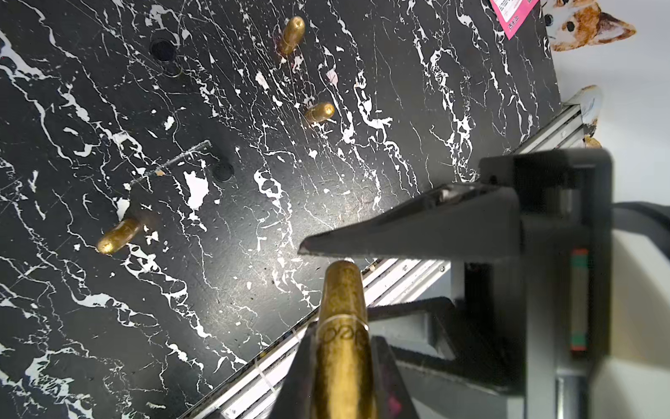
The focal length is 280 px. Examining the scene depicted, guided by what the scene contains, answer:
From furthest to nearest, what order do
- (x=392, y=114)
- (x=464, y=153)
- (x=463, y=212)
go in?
(x=464, y=153)
(x=392, y=114)
(x=463, y=212)

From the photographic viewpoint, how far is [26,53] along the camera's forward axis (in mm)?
269

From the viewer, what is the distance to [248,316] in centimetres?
39.1

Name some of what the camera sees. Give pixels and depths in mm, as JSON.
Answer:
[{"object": "cap", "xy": [341, 288], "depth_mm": 114}, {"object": "black marble-patterned tabletop", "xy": [85, 317], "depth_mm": 328}]

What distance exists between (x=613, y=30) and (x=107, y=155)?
2.498 feet

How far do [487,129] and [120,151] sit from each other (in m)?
0.525

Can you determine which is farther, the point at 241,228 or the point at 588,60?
the point at 588,60

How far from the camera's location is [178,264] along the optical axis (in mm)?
349

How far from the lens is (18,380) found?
0.319 metres

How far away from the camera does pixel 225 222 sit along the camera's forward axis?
1.173ft

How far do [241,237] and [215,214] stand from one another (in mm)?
41

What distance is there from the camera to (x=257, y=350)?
1.333 feet

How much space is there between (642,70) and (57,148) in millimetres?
823

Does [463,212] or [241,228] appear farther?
[241,228]

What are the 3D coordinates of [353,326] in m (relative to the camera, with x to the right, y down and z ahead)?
(0.006, 0.036, 0.096)

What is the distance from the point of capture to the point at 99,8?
279 millimetres

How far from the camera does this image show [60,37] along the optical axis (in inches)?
10.81

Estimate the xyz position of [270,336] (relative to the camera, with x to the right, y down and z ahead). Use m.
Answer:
(-0.089, 0.164, 0.409)
